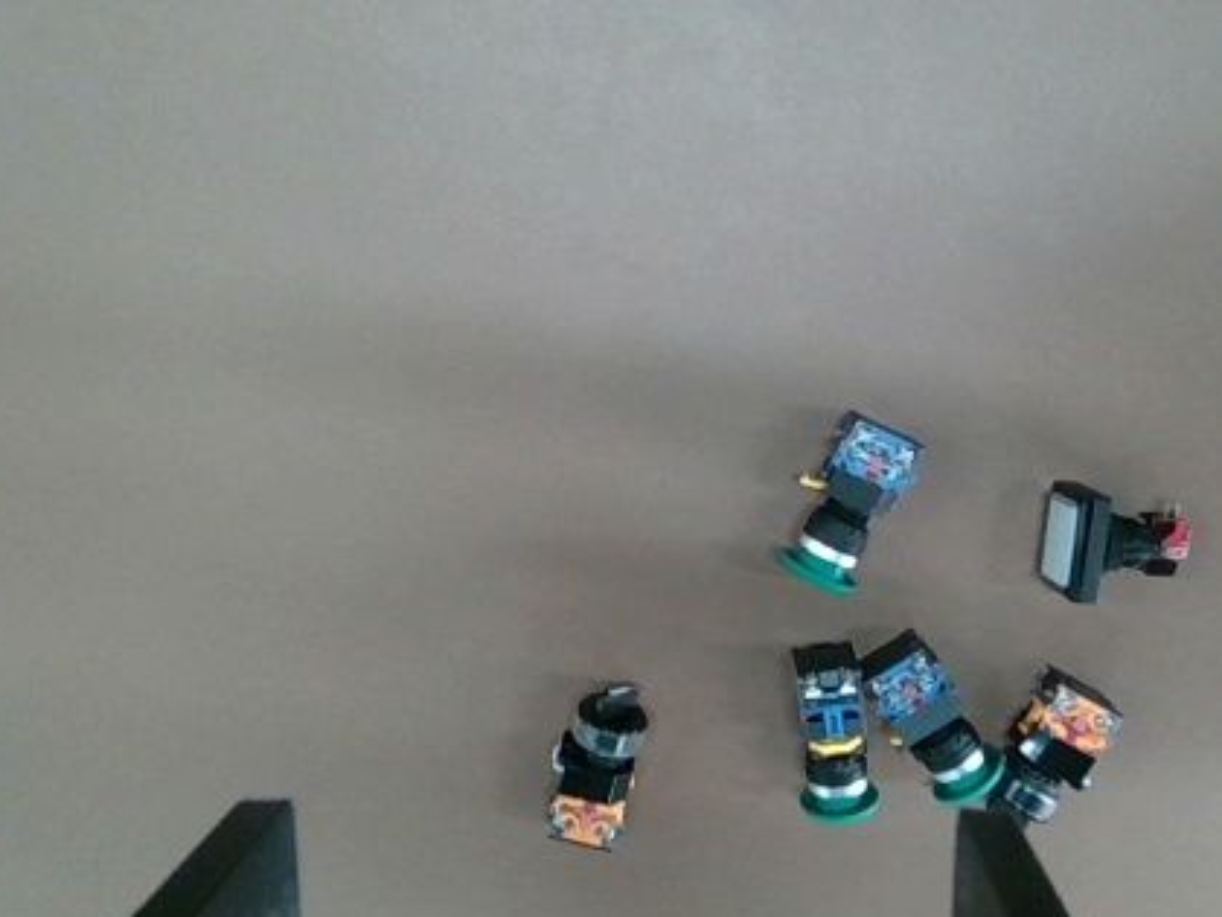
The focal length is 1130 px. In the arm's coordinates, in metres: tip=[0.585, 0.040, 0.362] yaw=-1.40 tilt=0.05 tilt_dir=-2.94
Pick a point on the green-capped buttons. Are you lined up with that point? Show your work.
Green-capped buttons: at (859, 740)
Going straight down, the gripper lands at: (679, 422)
Gap right in the image ≈ 0.081 m
Gap up in the image ≈ -0.146 m
Image right, in the arm's axes = (cos(yaw), sin(yaw)) = (cos(-1.40), sin(-1.40)) = (0.170, -0.985)
Image up, in the arm's axes = (-sin(yaw), cos(yaw)) = (0.985, 0.170)
Move = gap right × image right + gap up × image up = 0.081 × (0.170, -0.985) + (-0.146) × (0.985, 0.170) = (-0.130, -0.105) m
Target = tip + move = (0.585, 0.040) + (-0.130, -0.105) = (0.455, -0.065) m
Distance to move = √((-0.130)² + (-0.105)²) = 0.167 m
Lined up (within 0.02 m)? 0.167 ≥ 0.02, so no
